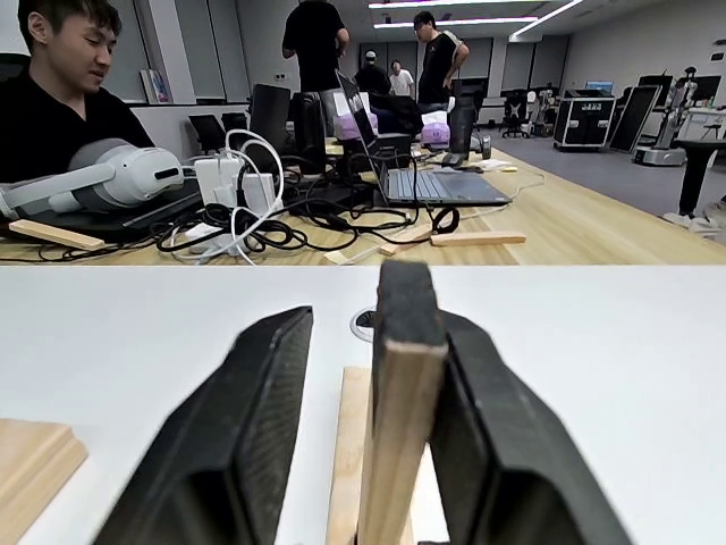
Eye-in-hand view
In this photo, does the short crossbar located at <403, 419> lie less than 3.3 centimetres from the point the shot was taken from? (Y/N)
N
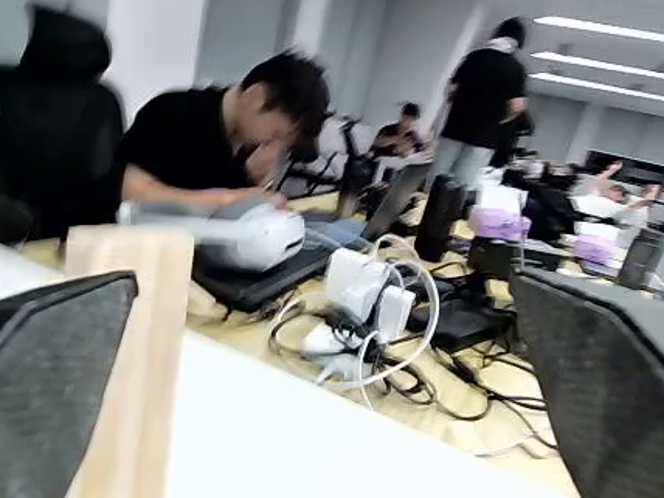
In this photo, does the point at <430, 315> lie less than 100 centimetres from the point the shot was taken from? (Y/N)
Y
